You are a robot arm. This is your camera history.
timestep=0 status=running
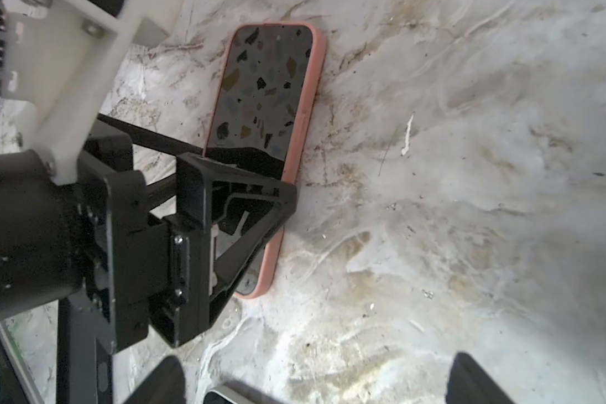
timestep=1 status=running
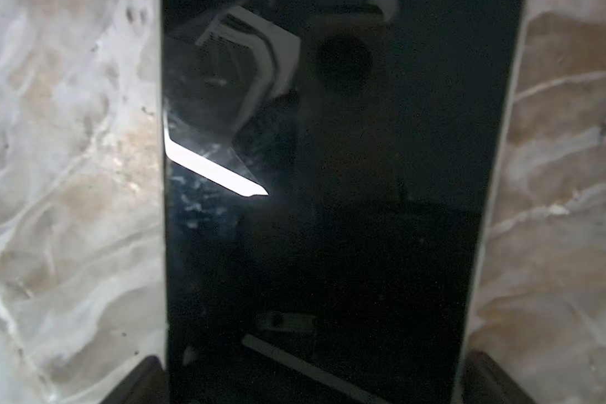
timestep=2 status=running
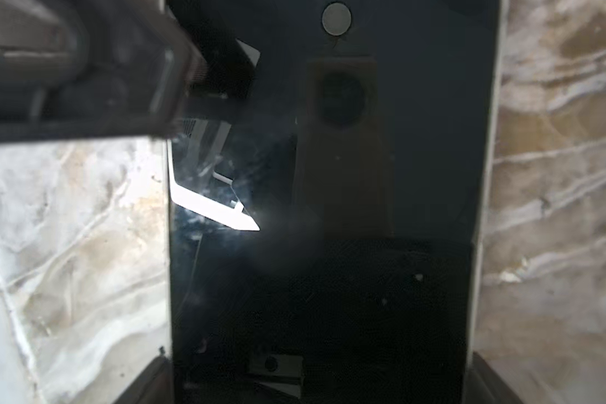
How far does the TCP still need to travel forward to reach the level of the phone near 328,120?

2.9 centimeters more.

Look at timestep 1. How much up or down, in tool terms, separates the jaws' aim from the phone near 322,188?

4.3 centimeters up in the tool frame.

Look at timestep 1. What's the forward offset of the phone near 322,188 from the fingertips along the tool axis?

Around 1.4 centimeters to go.

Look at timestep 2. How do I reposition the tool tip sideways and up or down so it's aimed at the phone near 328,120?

0.4 centimeters to the right and 5.3 centimeters up, then it's aligned.

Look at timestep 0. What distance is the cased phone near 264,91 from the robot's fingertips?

approx 15.7 centimeters

